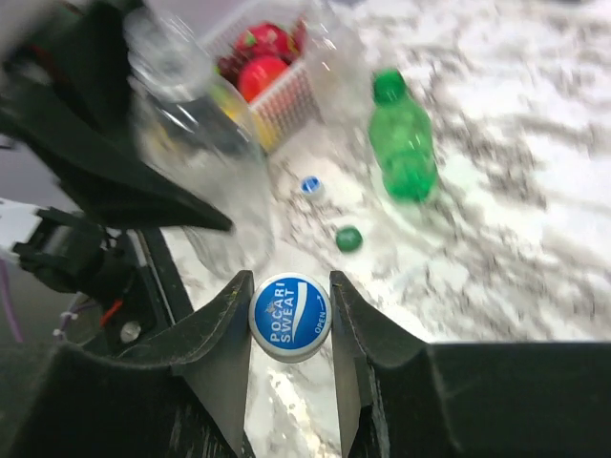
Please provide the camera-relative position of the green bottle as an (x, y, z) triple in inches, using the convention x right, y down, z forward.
(3.3, -3.9, 13.6)
